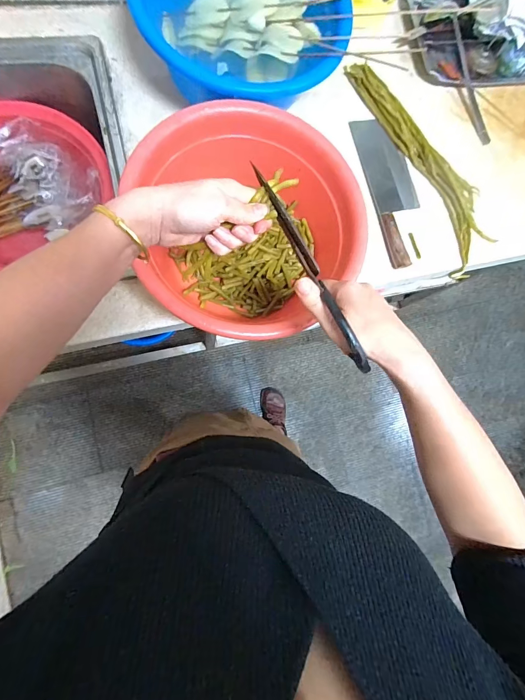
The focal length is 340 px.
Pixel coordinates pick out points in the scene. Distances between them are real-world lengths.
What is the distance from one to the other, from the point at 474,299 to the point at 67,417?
1.777 metres

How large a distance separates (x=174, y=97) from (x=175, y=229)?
0.461 metres

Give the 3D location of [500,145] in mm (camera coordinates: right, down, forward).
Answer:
(488, -421, 702)

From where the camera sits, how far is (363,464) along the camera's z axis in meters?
1.396

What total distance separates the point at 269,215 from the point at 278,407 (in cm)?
106.6

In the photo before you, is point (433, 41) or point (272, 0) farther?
point (433, 41)

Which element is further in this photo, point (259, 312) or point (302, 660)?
point (259, 312)

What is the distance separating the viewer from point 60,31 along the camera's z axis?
1.907 ft

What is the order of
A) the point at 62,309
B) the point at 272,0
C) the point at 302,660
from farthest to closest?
the point at 272,0 > the point at 62,309 > the point at 302,660

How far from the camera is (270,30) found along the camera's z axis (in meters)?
0.536

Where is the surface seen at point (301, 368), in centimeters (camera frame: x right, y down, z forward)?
(16.4, 7.9, 142.9)

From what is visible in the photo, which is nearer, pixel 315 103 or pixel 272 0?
pixel 272 0

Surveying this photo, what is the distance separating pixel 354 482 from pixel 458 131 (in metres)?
1.193

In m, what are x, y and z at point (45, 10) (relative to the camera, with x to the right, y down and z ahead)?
(-0.362, -0.568, 0.571)

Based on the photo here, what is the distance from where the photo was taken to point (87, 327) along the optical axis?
0.519 meters

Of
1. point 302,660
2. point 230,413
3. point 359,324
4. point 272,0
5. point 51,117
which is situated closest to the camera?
point 302,660

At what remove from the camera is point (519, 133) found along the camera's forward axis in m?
0.708

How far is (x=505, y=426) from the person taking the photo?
1.510 meters

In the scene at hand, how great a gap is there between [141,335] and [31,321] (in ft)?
0.968

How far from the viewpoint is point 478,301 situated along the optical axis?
158.0 centimetres

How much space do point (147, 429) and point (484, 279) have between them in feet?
5.297

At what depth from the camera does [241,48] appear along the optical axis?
536 mm

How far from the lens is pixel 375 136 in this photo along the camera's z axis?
0.655 meters
